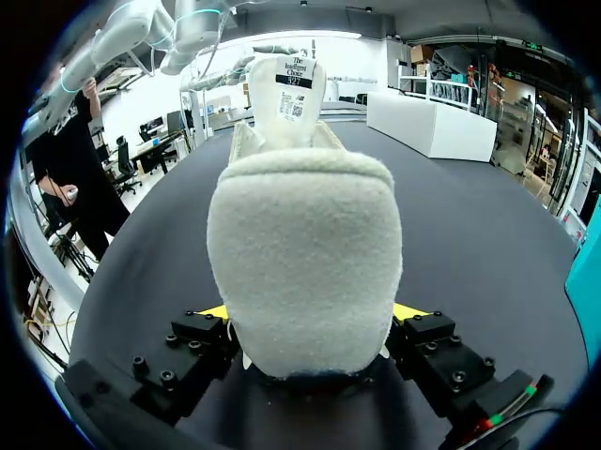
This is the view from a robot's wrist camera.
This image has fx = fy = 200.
In this image, the depth of pixel <433, 276> is roughly 0.154 metres.
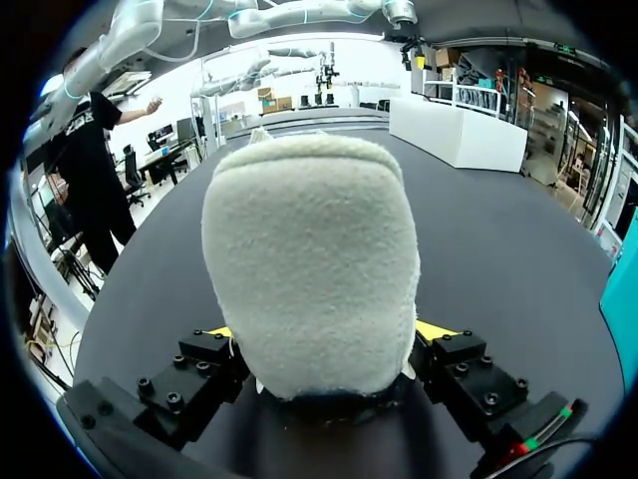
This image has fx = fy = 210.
In this image, the depth of the trainer at <310, 259> is roughly 0.053 metres.
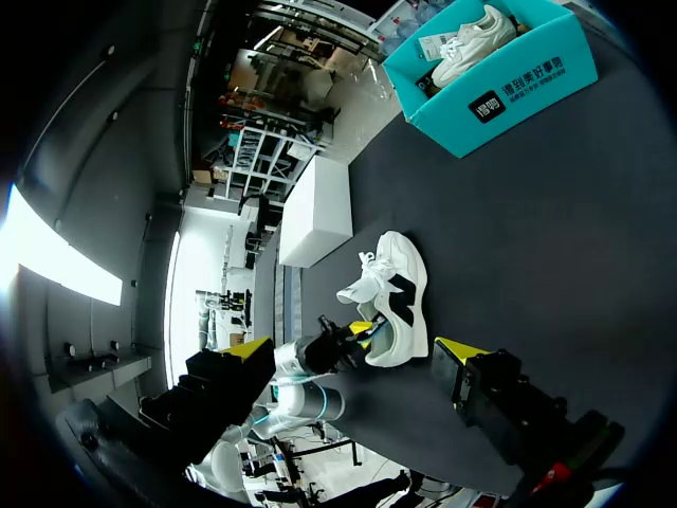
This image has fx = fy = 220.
In this image, the depth of the shoe at <397, 302> is roughly 0.410 metres.
